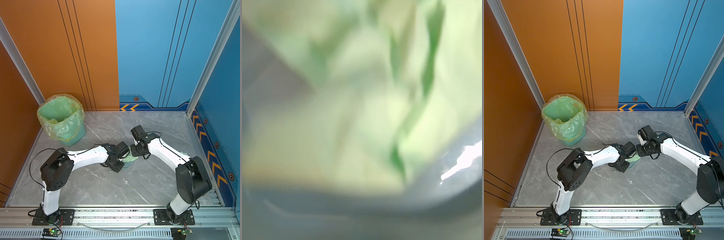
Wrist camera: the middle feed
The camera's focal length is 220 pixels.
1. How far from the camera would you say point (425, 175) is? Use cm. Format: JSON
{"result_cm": 8.5}
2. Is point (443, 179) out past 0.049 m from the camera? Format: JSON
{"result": true}
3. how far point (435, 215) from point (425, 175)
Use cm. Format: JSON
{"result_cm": 1.8}
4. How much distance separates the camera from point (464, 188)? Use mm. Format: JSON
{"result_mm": 86}
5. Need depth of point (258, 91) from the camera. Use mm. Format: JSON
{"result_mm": 86}
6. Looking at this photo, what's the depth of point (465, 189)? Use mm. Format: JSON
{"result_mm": 86}
